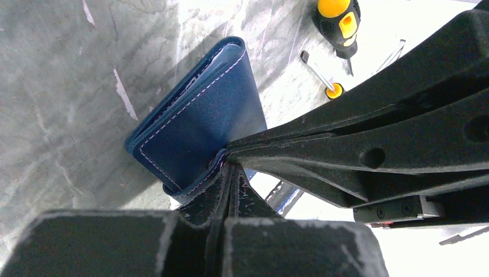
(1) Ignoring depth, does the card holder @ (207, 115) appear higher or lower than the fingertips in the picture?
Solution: higher
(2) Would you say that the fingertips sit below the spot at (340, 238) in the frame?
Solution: no
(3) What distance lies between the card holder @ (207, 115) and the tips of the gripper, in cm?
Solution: 4.3
